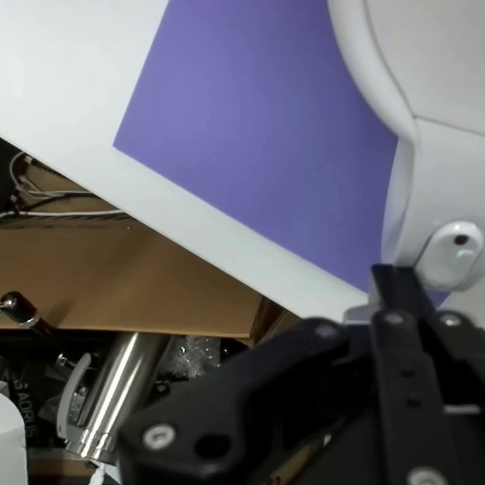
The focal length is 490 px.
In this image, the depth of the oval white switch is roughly 16 centimeters.
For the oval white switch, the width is 2 centimeters.
